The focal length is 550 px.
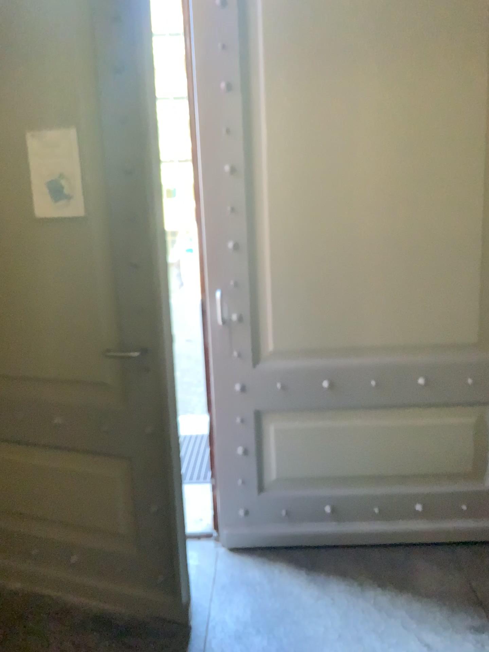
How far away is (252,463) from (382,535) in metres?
0.66

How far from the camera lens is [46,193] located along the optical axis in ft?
6.36

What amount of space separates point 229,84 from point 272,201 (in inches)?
18.8

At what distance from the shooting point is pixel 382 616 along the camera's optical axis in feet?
6.69

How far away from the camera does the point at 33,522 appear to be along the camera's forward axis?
2.28 m

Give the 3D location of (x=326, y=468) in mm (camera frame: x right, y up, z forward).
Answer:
(367, -665, 2445)

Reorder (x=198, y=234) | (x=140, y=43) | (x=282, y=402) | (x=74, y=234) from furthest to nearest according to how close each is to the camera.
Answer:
(x=282, y=402) > (x=198, y=234) > (x=74, y=234) > (x=140, y=43)

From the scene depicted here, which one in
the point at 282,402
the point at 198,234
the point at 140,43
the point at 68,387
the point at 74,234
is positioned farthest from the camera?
the point at 282,402

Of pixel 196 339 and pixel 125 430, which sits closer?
pixel 125 430

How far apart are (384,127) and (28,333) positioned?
159 centimetres

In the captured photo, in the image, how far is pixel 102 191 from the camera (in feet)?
6.11

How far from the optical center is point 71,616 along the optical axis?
6.95ft

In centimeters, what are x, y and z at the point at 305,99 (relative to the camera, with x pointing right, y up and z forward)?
(24, 85, 214)

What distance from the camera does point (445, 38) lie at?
208 cm

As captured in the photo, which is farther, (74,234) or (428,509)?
(428,509)

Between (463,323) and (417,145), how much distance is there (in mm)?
751

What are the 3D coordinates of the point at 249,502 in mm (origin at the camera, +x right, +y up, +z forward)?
(28, -826, 2488)

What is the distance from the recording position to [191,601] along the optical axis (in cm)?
216

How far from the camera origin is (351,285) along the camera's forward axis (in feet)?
7.50

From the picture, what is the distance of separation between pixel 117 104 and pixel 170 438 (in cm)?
112

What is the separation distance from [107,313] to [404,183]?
1.26m

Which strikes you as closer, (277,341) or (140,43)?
(140,43)

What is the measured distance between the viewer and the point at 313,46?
2.10m
